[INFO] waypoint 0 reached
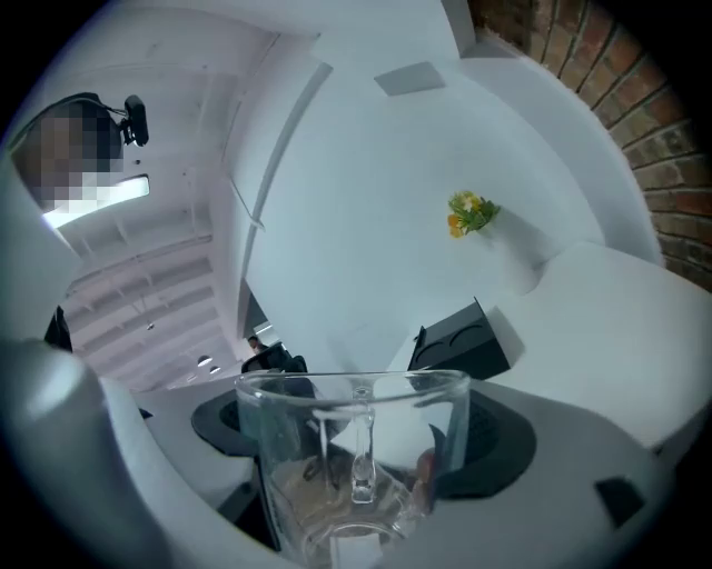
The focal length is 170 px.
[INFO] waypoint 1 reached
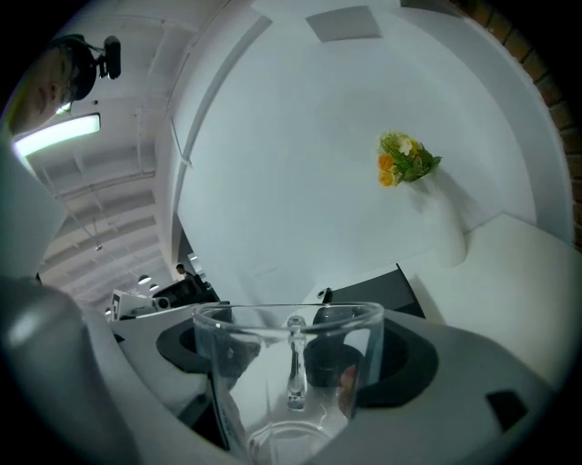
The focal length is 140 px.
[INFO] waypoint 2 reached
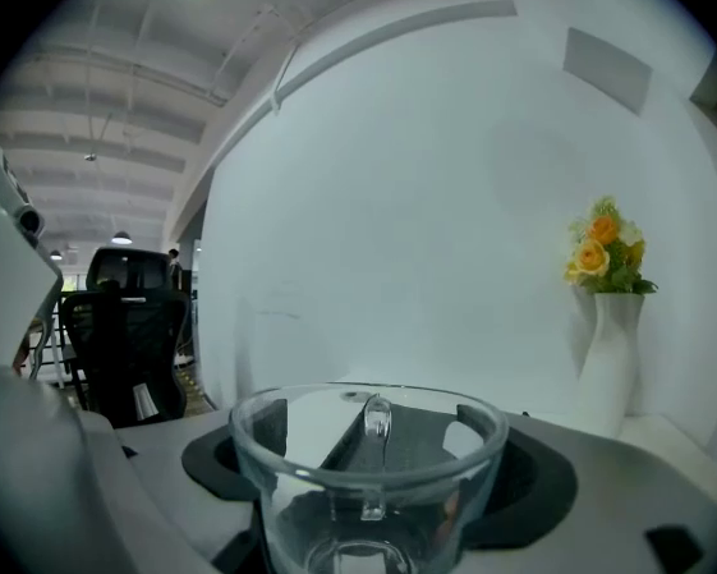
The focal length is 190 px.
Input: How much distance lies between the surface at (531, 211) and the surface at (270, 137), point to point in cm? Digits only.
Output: 114
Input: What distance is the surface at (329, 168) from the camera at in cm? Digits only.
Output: 57
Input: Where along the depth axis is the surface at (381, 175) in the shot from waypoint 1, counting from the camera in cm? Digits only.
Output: 25
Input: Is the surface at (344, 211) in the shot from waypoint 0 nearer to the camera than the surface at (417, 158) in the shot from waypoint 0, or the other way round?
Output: surface at (417, 158) in the shot from waypoint 0
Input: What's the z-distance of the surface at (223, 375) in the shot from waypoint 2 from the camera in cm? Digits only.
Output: 104
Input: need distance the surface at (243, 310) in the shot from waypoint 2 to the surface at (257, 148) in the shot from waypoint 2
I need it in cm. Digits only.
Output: 87
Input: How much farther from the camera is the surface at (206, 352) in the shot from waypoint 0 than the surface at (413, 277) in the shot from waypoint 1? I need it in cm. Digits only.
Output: 391
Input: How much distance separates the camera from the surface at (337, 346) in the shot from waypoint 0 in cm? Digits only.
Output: 121
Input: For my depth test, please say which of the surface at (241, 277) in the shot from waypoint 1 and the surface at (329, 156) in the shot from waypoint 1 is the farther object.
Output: surface at (241, 277) in the shot from waypoint 1
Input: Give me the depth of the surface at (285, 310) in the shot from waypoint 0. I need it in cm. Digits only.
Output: 152
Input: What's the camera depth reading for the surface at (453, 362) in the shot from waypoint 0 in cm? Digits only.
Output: 28
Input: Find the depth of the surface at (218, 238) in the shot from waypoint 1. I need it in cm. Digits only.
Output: 106
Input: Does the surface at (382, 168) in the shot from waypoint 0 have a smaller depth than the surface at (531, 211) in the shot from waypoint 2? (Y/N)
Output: N
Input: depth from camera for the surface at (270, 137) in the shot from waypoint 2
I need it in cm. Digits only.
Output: 84
